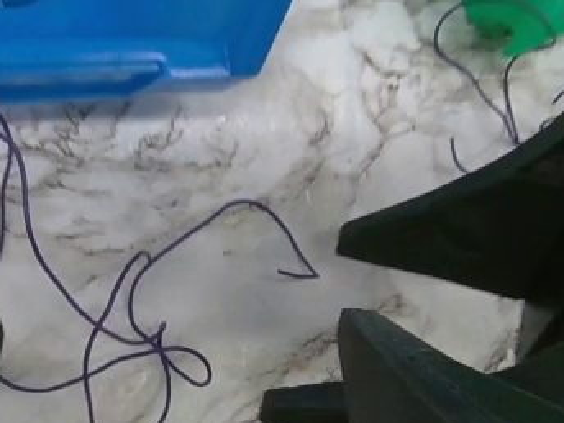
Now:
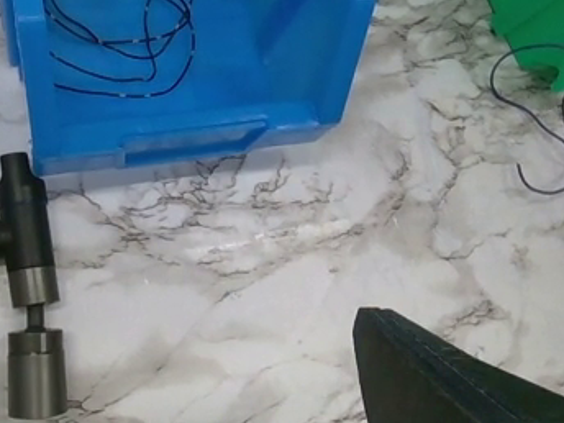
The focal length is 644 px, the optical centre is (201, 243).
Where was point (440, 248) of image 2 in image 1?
hidden
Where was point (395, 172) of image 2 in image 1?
[314, 136]
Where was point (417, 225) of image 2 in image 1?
[331, 202]
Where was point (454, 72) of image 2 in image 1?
[396, 17]
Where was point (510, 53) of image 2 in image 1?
[462, 2]
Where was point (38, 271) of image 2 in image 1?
out of view
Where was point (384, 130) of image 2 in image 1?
[307, 81]
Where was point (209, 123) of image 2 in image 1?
[79, 60]
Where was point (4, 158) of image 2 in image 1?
out of view
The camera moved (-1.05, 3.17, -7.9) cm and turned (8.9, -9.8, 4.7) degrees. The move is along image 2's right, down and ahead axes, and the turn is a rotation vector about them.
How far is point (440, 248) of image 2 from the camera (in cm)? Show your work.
Same point in image 1: hidden, so can't triangulate
Depth ≈ 38.8 cm
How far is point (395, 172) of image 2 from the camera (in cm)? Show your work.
Same point in image 1: (314, 136)
Lens distortion: small
Corrected for the turn = (314, 136) rotated by (-8.9, 9.8, -4.7) degrees = (424, 221)
Parallax in y = 221 − 172 = 49 px
Pixels from centre = 221 − 243 = -22 px
Depth = (focal length × move down − pixels from centre × move ahead) / parallax = (644 × 3.17 − (-22) × (-7.9)) / 49 = (2041.48 − 173.8) / 49 = 1867.68 / 49 = 38.1 cm
